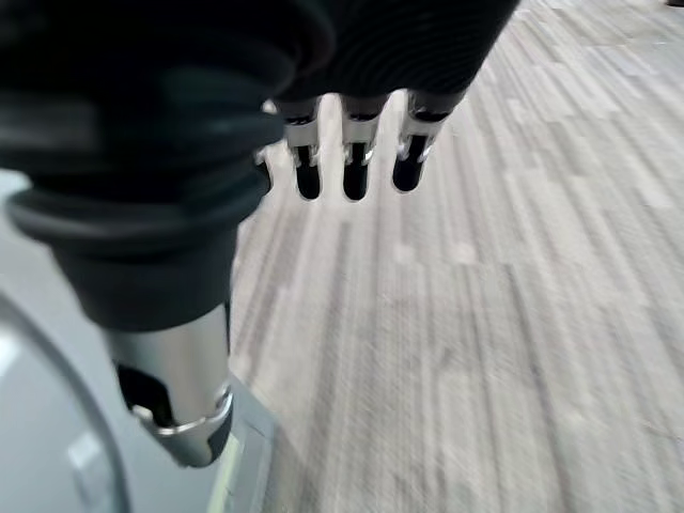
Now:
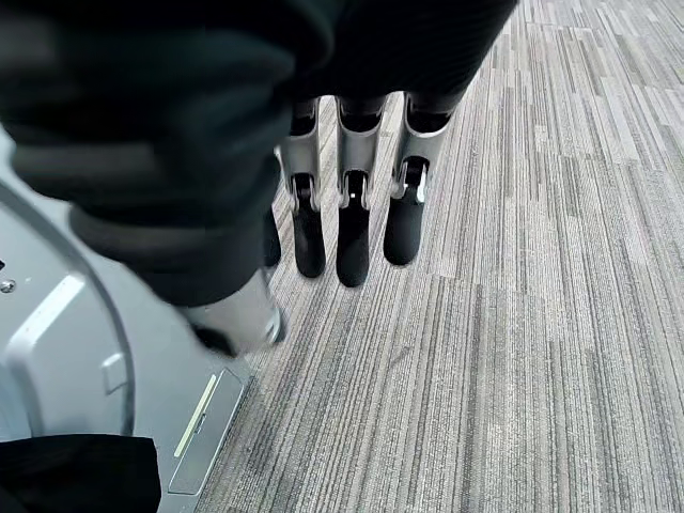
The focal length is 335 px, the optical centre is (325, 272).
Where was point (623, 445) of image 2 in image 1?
out of view
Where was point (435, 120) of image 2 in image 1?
on the gripper
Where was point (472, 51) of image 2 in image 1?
on the gripper
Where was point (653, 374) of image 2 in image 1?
out of view
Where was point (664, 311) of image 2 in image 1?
out of view
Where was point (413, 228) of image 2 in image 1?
moved
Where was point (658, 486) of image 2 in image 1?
out of view
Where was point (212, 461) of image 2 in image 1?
out of view
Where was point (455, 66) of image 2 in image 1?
on the gripper
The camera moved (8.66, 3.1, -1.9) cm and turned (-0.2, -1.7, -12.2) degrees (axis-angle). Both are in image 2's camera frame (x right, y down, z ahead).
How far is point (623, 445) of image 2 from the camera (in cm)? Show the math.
Match in image 1: out of view, so can't triangulate
Estimated depth ≈ 46.7 cm
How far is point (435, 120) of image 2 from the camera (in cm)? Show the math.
Match in image 1: it moves with the camera, so can't triangulate
Estimated depth ≈ 11.0 cm
